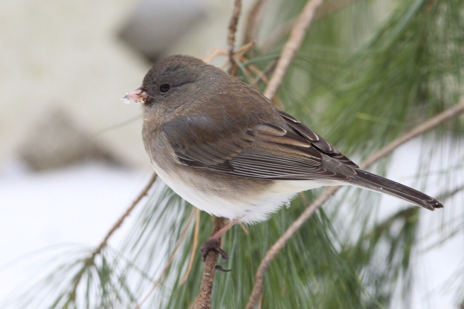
the bird width estimate: 7.6 centimeters.
length (the bird): 14.6 centimeters.
the blurred gray rock at (62, 144) depth from viewpoint: 69.8 centimeters.
camera depth of the bird: 36.0 centimeters.
